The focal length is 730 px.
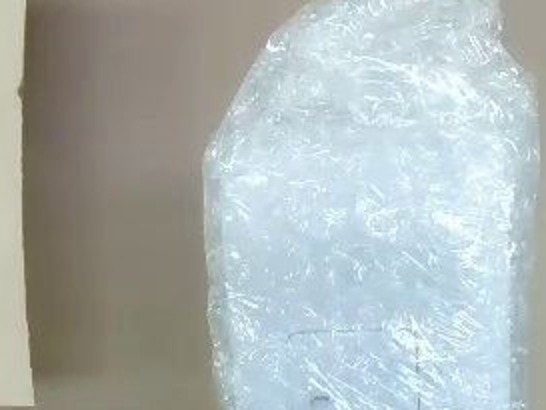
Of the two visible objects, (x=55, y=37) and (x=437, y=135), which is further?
(x=55, y=37)

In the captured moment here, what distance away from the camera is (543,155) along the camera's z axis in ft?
1.434

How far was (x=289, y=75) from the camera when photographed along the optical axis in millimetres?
113

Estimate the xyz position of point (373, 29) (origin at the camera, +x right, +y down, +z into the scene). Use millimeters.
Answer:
(16, -29, 115)

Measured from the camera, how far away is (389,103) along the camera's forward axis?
107 millimetres

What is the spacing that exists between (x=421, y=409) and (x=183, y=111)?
0.346 meters

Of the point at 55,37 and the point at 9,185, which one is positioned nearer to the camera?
the point at 9,185

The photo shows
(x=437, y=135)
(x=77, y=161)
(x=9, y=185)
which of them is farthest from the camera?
(x=77, y=161)

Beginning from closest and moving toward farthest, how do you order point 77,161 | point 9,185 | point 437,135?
point 437,135, point 9,185, point 77,161

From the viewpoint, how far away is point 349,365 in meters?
0.107

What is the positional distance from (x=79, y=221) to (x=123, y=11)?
0.434ft

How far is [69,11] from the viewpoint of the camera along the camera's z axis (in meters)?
0.435

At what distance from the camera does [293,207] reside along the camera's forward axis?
0.351 ft

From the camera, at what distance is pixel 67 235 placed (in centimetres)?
42.3

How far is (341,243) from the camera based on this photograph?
0.349 ft

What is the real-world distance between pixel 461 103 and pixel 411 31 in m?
0.016

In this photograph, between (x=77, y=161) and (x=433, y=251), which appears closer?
(x=433, y=251)

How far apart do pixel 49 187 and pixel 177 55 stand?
11.0 cm

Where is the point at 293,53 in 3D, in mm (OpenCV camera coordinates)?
(3, -25, 115)

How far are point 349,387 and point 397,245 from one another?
23 mm

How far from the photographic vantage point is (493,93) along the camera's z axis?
108 mm

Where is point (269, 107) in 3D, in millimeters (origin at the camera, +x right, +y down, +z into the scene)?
(-1, -15, 111)

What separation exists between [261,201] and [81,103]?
348 millimetres
